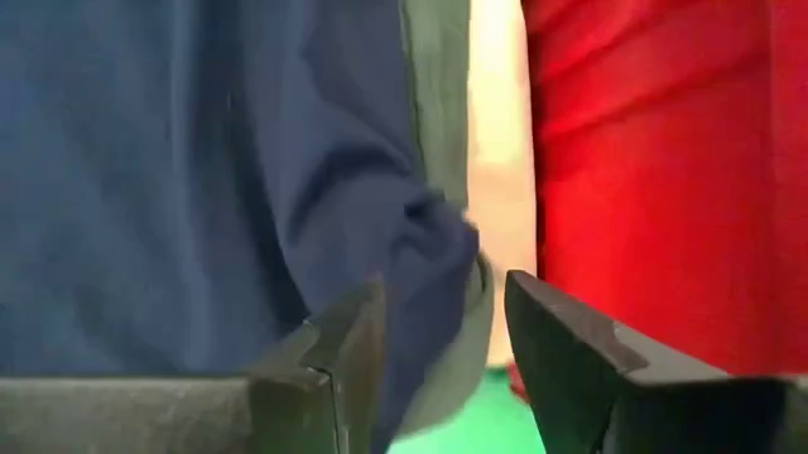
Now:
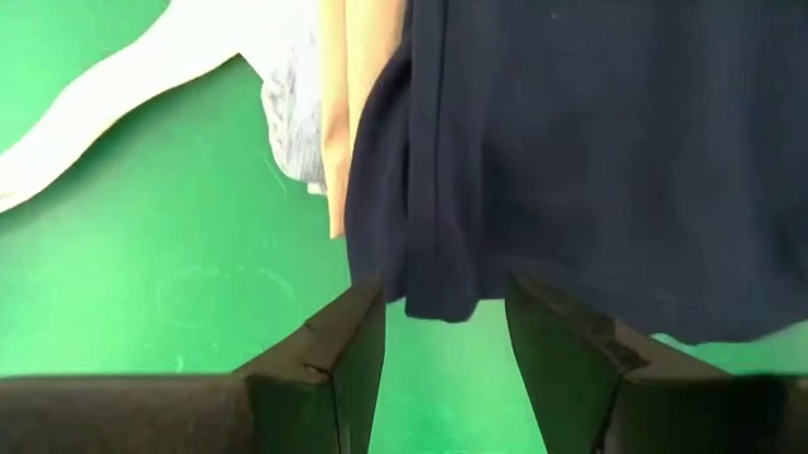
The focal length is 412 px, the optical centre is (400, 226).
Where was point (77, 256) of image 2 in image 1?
out of view
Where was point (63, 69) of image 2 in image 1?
out of view
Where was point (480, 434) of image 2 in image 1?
out of view
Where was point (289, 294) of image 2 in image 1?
out of view
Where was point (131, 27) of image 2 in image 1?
out of view
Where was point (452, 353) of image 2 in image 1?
out of view
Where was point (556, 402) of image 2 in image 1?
on the gripper
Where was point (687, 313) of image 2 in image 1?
out of view
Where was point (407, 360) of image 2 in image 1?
out of view
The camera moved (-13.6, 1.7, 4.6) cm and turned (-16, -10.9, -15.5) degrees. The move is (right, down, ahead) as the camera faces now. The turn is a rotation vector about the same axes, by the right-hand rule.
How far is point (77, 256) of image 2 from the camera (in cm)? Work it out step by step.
Match in image 1: out of view, so can't triangulate
Depth ≈ 21.6 cm
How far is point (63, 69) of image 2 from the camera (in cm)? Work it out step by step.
Match in image 1: out of view, so can't triangulate
Depth ≈ 19.0 cm
